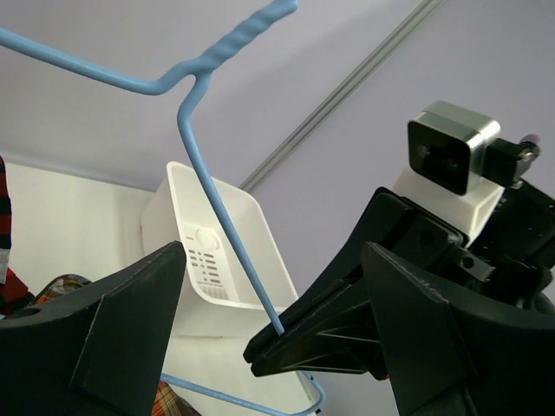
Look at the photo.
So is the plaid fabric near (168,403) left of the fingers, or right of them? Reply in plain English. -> Compared with the jaws, the plaid fabric near (168,403) is off to the left.
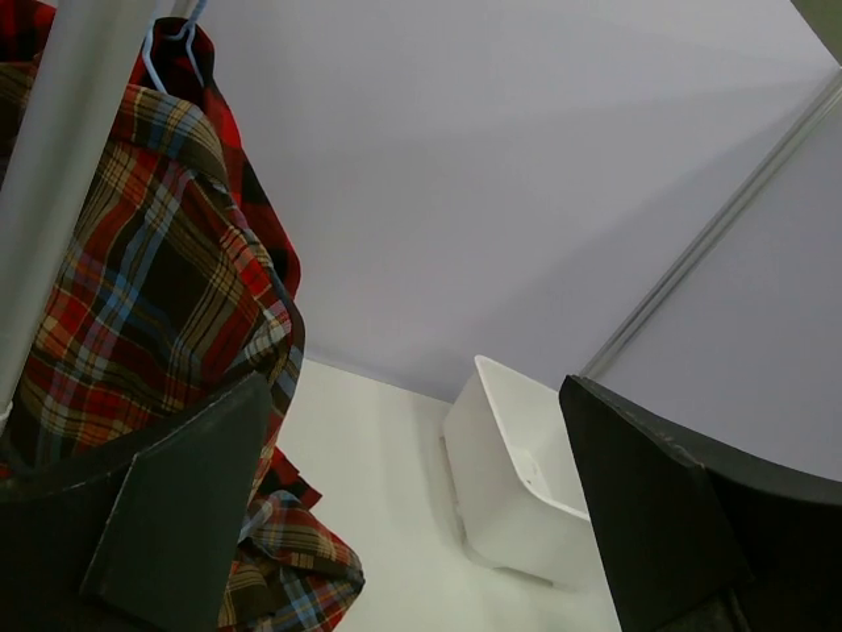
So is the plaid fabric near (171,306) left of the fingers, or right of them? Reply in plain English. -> Compared with the jaws, the plaid fabric near (171,306) is off to the left.
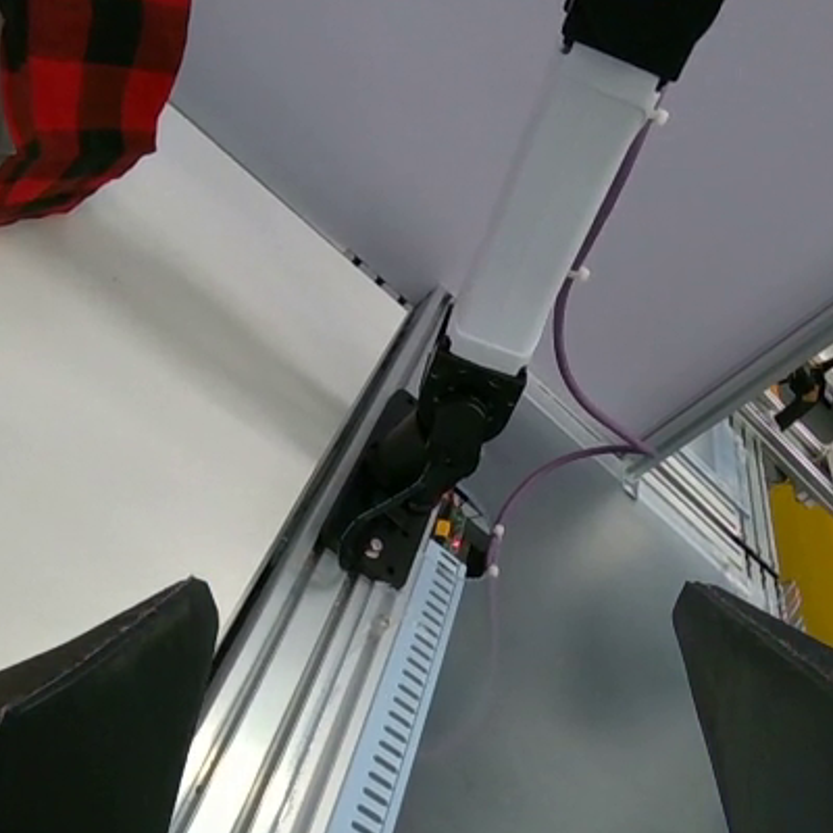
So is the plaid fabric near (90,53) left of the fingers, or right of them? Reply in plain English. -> Compared with the jaws, the plaid fabric near (90,53) is off to the left.
